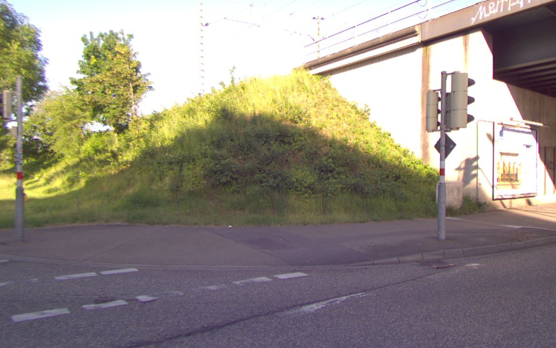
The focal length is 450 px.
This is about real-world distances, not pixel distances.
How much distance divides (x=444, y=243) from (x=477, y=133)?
8.06m

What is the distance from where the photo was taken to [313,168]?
50.1ft

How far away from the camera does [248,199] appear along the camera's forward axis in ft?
45.1

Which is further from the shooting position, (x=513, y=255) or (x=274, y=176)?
(x=274, y=176)

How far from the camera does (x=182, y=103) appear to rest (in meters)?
28.7

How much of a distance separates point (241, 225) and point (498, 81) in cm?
1093

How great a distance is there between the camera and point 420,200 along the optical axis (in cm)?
1407

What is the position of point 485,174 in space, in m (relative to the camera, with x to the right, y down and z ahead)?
(7.24, 0.00, 15.48)

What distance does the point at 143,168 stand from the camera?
17.9m

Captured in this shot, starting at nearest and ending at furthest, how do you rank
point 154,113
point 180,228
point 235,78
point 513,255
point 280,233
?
point 513,255 → point 280,233 → point 180,228 → point 235,78 → point 154,113

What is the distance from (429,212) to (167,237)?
7735 mm

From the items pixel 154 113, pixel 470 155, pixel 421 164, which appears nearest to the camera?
pixel 470 155

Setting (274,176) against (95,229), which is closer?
(95,229)

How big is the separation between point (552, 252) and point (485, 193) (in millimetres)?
7087

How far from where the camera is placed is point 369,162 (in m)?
16.8

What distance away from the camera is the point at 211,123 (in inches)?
802

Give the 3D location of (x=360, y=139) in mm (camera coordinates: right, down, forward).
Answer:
(3302, -1332, 17837)

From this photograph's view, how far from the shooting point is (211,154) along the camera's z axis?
16485 mm

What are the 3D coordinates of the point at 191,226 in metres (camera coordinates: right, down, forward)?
(-2.19, 1.28, 11.48)

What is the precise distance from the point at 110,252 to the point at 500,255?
7371 mm

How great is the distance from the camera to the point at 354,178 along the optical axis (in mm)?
14489

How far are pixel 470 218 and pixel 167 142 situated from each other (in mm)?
13761

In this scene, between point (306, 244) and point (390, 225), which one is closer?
point (306, 244)
